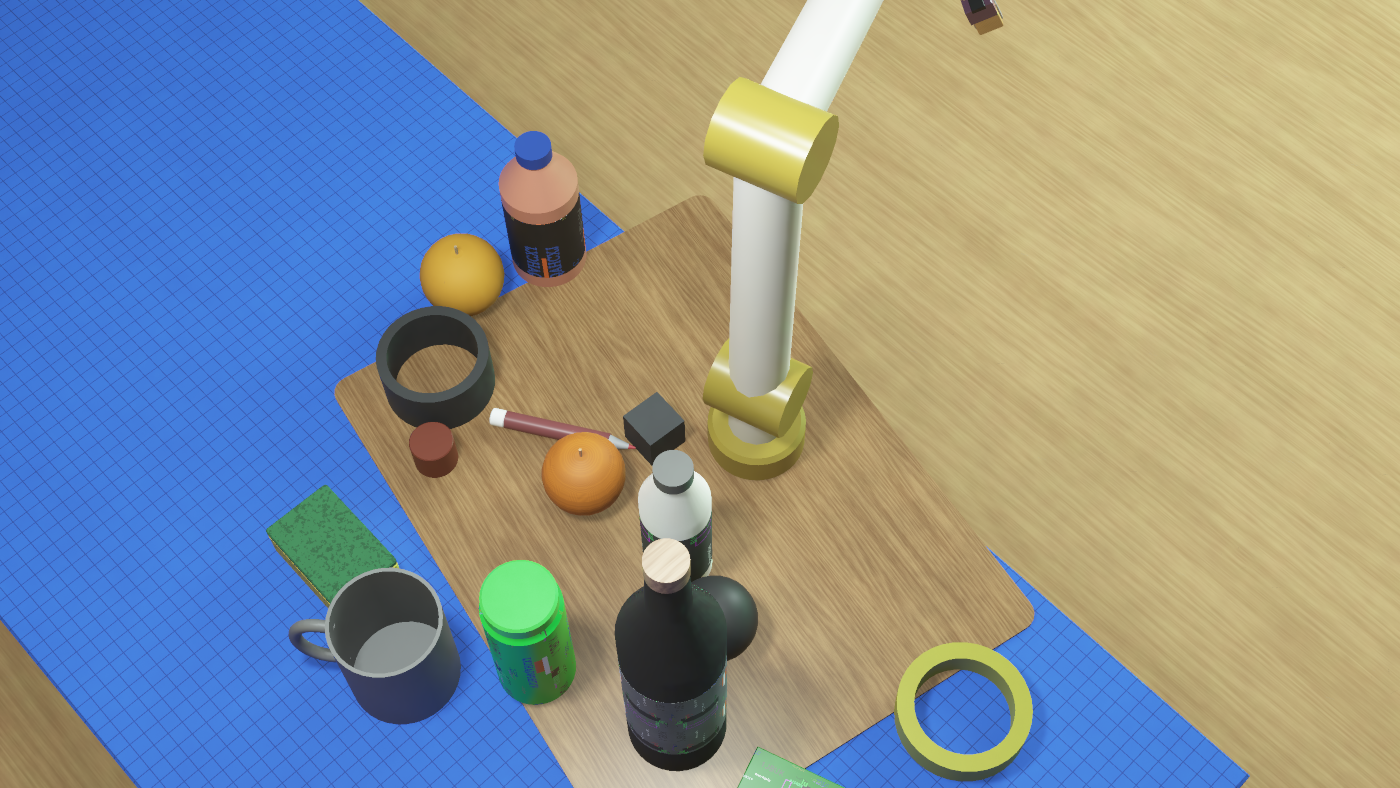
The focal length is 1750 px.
### what depth is the jar seen at 527,632 at
Answer in cm. Round it. Don't use digits.
One hundred twenty-three centimetres

### What's the distance to the mug seen at 386,641 from the camera position, in cm? Round it. Don't use digits.
One hundred thirty-eight centimetres

### Check whether the distance from the camera to the bottle seen at 678,509 is below 200 centimetres.
Yes

### From the camera's point of view, is point 782,453 or point 597,186 farther away?
Point 597,186

### In this image, which is closer: point 1128,57 or point 1072,690?
Point 1072,690

### Range to point 734,633, in cm? Round it. Don't use digits.
One hundred thirty-two centimetres

### From point 782,453, how far is point 1072,690, in cm? Round it. Don't use digits.
Twenty-nine centimetres

